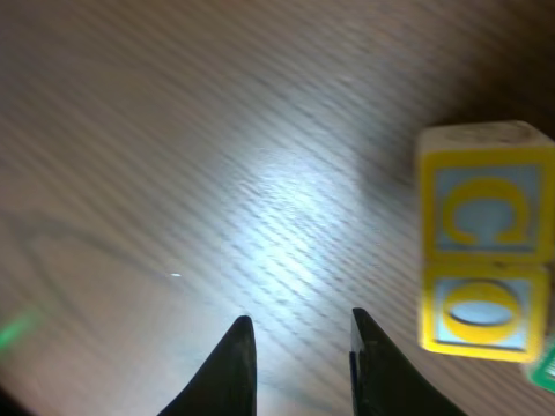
Would the block at <491, 163> remain out ahead of the end effector after it moves 2 cm forward? Yes or no?
no

am i left of the block at <491, 163>
Yes or no?
yes

Before grasping the yellow-faced cube at <483, 302>, does the gripper need to go left? Yes or no?
no

Vertical offset of the yellow-faced cube at <483, 302> w.r.t. gripper axis, gripper frame. Answer in centimeters.
up: 0.9 cm

For pointing straight at the block at <491, 163>, is the needed shift up or down in the camera frame?
up

